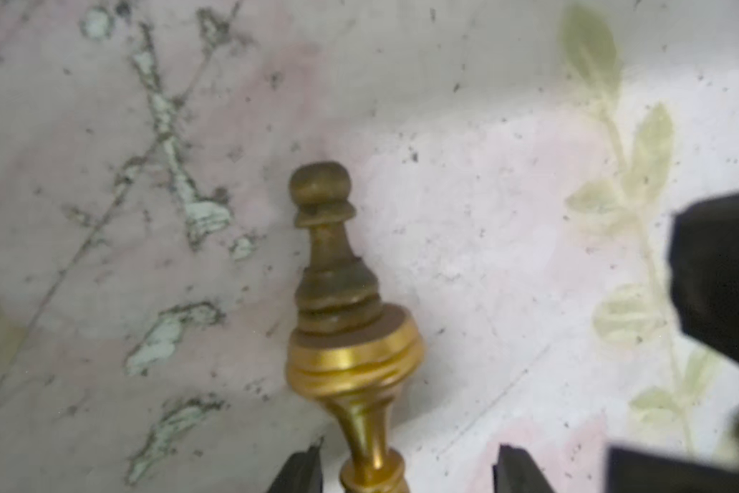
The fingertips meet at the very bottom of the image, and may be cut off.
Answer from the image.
Input: Does the extended centerline of the gripper come within 0.02 m of the gold pawn at pixel (x=354, y=342)?
Output: No
